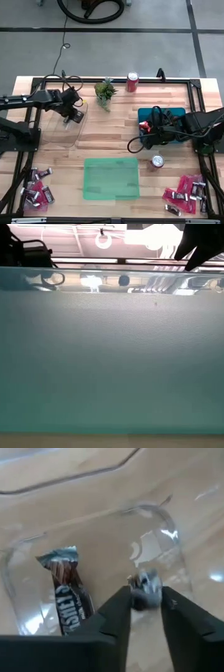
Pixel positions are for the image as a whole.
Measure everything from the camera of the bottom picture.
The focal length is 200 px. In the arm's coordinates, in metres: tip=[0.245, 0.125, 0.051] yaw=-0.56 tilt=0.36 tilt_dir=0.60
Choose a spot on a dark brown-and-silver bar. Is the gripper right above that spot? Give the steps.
Dark brown-and-silver bar: at (67, 595)
Where the gripper would land: (131, 583)
Error right in the picture ≈ -0.049 m
Error up in the picture ≈ -0.006 m
Picture right, in the arm's axes = (cos(yaw), sin(yaw)) = (cos(-0.56), sin(-0.56)) = (0.847, -0.531)
Picture up, in the arm's axes = (-sin(yaw), cos(yaw)) = (0.531, 0.847)
Move = error right · picture right + error up · picture up = -0.049 · (0.847, -0.531) + (-0.006) · (0.531, 0.847) = (-0.045, 0.021) m
New position = tip + move = (0.245, 0.125) + (-0.045, 0.021) = (0.200, 0.146) m
Distance to move = √((-0.045)² + 0.021²) = 0.050 m
Lined up (within 0.02 m)? 0.050 ≥ 0.02, so no
